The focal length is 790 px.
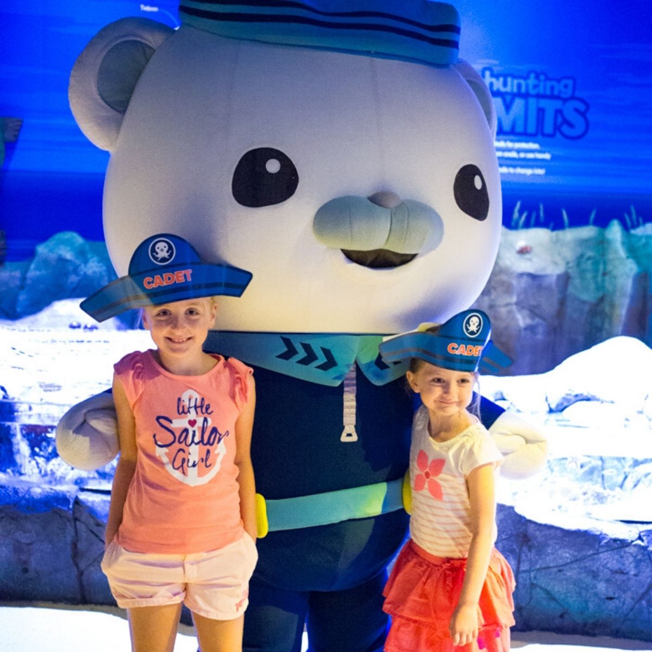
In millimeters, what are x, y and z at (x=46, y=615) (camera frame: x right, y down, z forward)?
(-1133, 1175, 3215)

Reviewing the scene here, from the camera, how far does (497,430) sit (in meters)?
2.17

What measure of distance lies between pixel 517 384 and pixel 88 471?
2.16 metres

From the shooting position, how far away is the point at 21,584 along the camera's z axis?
333 centimetres

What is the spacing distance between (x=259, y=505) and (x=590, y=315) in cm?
302

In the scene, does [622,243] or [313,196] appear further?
[622,243]

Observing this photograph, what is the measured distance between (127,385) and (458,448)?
2.58ft

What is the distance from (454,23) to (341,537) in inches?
54.1

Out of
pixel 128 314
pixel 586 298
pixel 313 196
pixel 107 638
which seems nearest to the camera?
pixel 313 196

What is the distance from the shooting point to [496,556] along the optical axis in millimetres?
2016

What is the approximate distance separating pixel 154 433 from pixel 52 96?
2327 mm

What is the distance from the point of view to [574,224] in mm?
4086

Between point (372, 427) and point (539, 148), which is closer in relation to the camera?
point (372, 427)

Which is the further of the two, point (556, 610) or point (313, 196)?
point (556, 610)

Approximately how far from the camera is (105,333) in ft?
12.1

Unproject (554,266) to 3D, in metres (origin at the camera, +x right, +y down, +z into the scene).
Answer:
(1.28, -0.33, 4.46)

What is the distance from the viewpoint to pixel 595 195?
3994 millimetres

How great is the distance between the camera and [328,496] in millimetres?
1970

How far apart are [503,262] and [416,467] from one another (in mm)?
2808

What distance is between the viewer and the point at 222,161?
6.12 feet

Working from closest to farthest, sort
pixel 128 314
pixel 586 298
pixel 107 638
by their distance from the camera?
pixel 107 638 → pixel 128 314 → pixel 586 298

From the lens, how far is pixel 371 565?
2096mm

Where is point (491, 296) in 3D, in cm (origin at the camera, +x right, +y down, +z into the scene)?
(97, -17, 466)
